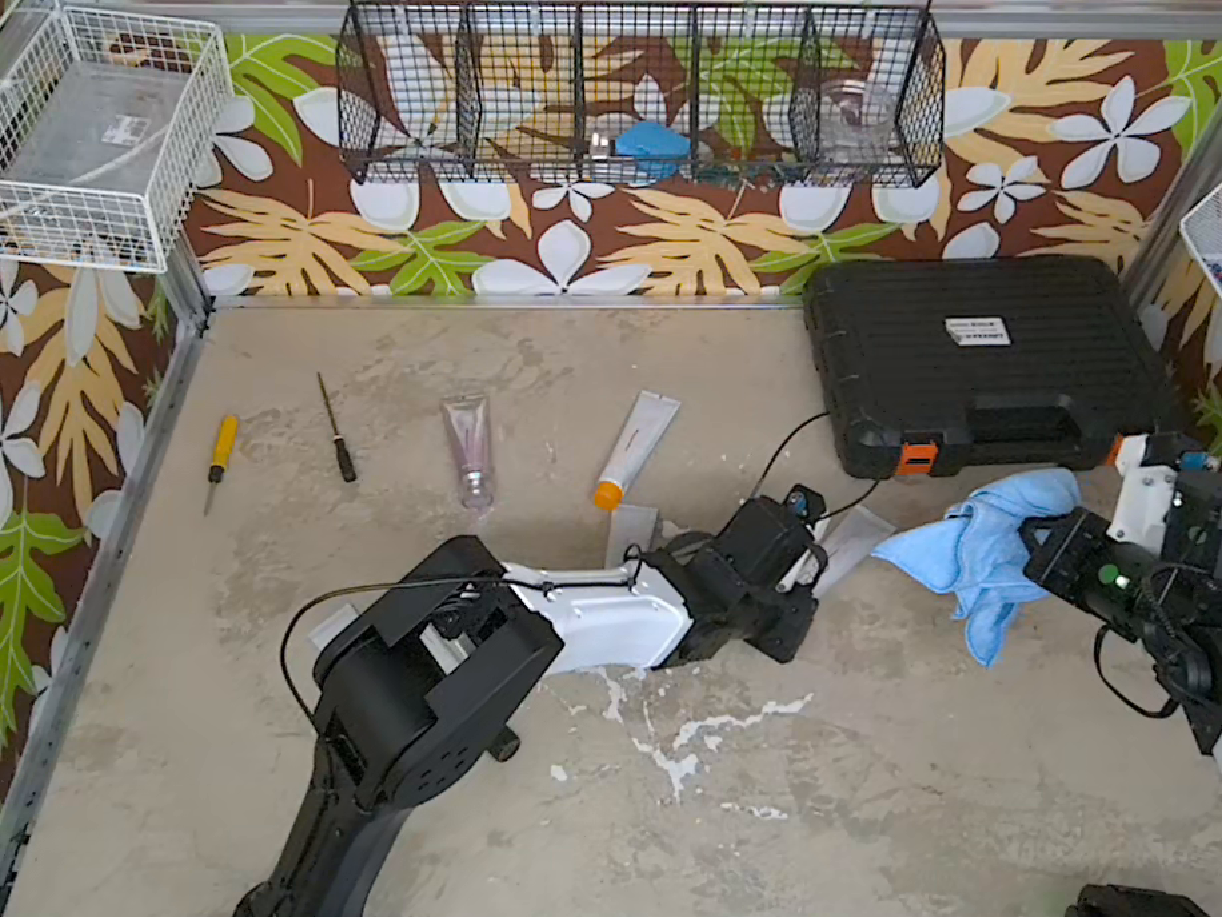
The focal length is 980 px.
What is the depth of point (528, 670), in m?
0.519
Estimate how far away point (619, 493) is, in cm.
103.2
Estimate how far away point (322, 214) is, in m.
1.169
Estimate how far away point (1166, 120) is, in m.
1.074
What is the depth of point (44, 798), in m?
0.868
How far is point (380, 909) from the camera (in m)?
0.804
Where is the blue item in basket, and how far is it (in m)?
(655, 147), 0.963 m
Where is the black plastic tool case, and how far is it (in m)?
(943, 363), 1.102 m
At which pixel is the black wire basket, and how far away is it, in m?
(496, 76), 1.005 m
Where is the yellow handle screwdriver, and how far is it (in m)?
(228, 431), 1.093 m
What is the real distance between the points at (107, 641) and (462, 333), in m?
0.513
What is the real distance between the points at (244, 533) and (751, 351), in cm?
61.6
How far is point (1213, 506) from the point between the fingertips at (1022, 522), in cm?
21.7
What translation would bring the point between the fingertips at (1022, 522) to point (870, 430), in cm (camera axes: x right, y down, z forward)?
-7.5, -7.1, 19.6
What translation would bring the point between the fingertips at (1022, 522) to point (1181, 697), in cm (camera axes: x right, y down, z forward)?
-0.9, 7.2, -24.4
